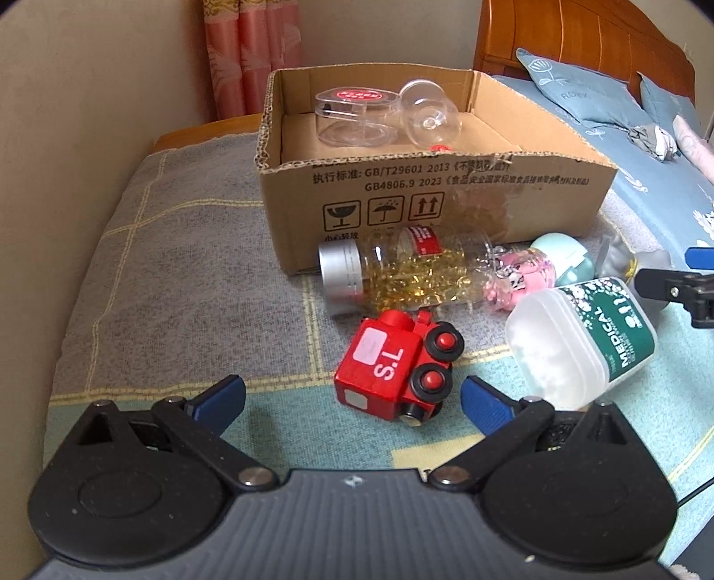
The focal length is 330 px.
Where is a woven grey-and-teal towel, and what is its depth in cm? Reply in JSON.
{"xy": [187, 299], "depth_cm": 19.2}
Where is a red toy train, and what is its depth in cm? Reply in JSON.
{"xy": [395, 367], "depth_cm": 13.8}
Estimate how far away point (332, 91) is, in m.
0.277
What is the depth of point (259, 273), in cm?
20.5
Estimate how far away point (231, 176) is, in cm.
26.9
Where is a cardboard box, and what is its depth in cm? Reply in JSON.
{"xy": [524, 176], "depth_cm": 17.1}
